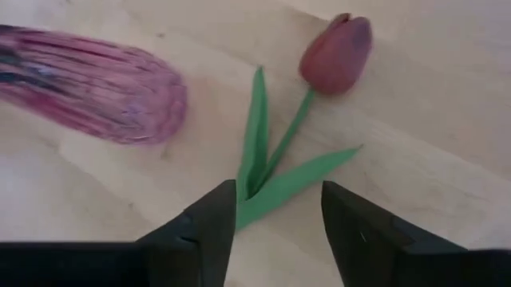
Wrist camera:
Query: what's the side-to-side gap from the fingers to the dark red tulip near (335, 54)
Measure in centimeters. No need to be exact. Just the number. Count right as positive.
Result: +3
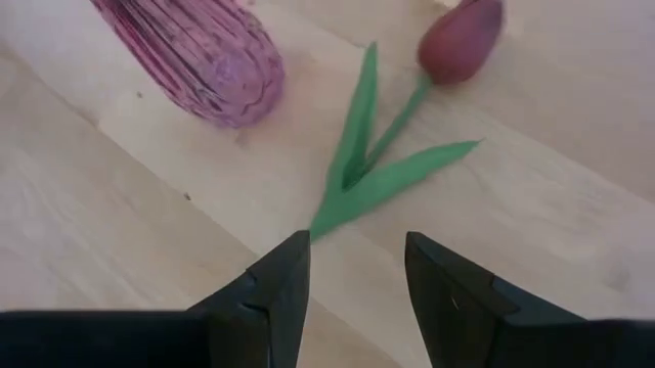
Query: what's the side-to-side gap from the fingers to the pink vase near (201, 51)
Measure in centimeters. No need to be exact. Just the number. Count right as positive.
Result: -7
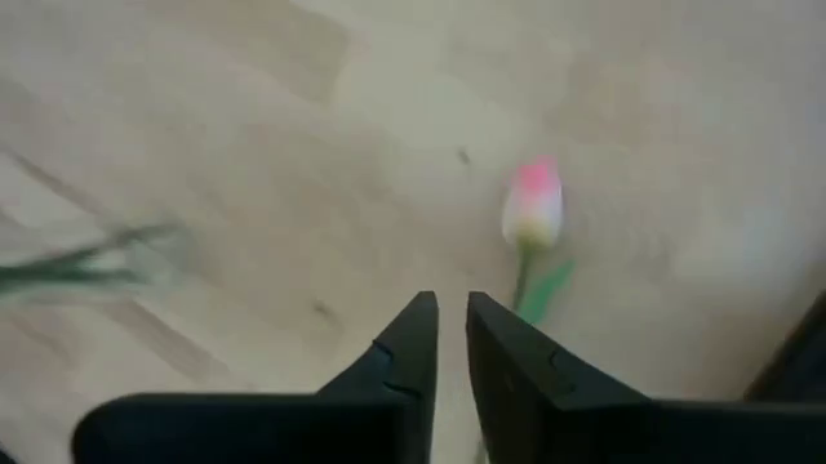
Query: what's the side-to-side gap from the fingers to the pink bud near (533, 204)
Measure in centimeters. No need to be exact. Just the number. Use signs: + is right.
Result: +6
